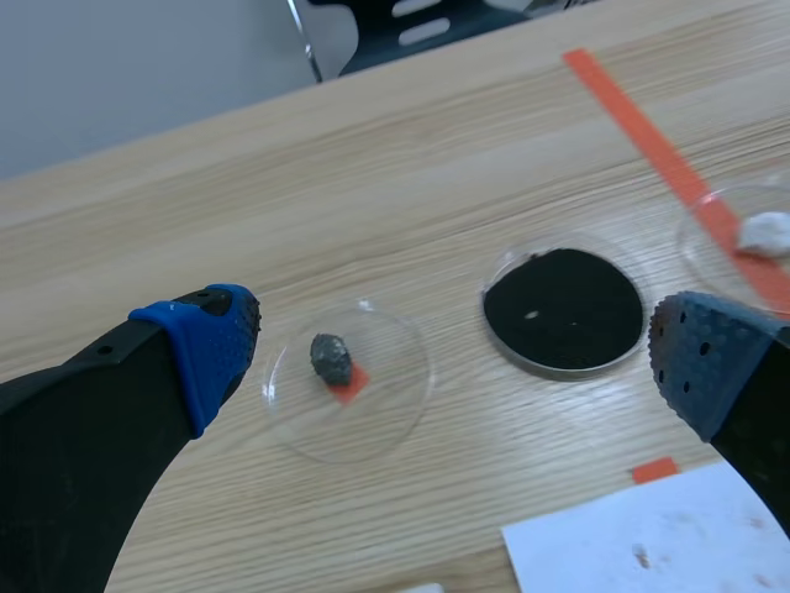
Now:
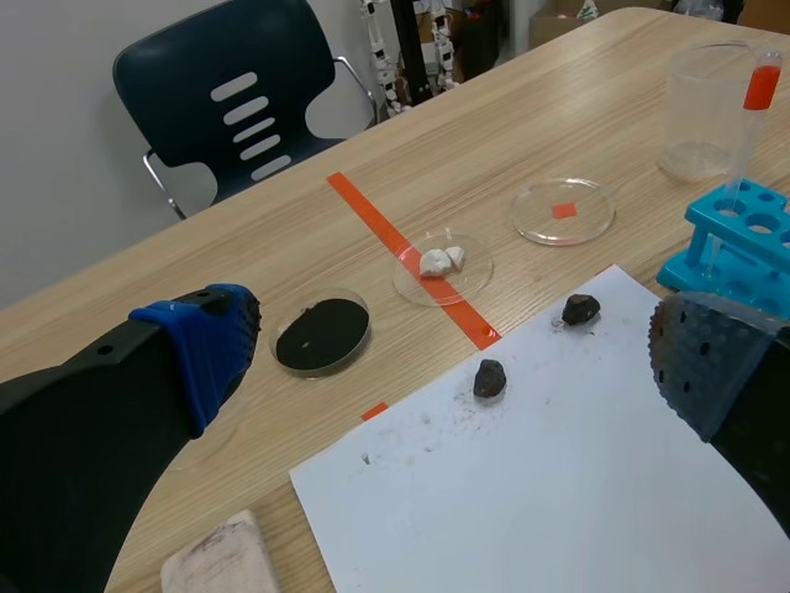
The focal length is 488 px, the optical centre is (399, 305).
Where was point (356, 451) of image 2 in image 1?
[622, 535]
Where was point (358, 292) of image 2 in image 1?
[621, 249]
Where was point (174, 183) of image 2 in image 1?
[313, 26]
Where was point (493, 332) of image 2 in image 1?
out of view
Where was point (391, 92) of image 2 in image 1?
out of view
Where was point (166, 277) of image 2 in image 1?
[320, 151]
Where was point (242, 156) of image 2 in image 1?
[394, 10]
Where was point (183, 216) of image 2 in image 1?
[319, 73]
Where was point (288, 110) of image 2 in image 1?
out of view
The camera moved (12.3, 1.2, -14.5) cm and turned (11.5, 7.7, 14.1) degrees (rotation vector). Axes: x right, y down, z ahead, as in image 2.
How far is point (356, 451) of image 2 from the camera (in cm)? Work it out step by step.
Match in image 1: (622, 535)
Lens distortion: small
Corrected for the turn = (622, 535) rotated by (-11.5, -7.7, -14.1) degrees = (629, 589)
Disparity in x = 629 - 356 = 273 px
Pixels from centre = 629 - 399 = 230 px
Depth = (focal length · move right - pixels from centre · move ahead) / disparity = (488 · 12.3 - 230 · (-14.5)) / 273 = (6002.4 - (-3335)) / 273 = 9337.4 / 273 = 34.2 cm
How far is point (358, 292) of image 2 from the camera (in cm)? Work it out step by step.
Match in image 1: (621, 249)
Lens distortion: small
Corrected for the turn = (621, 249) rotated by (-11.5, -7.7, -14.1) degrees = (537, 305)
Disparity in x = 537 - 358 = 179 px
Pixels from centre = 537 - 399 = 138 px
Depth = (focal length · move right - pixels from centre · move ahead) / disparity = (488 · 12.3 - 138 · (-14.5)) / 179 = (6002.4 - (-2001)) / 179 = 8003.4 / 179 = 44.7 cm
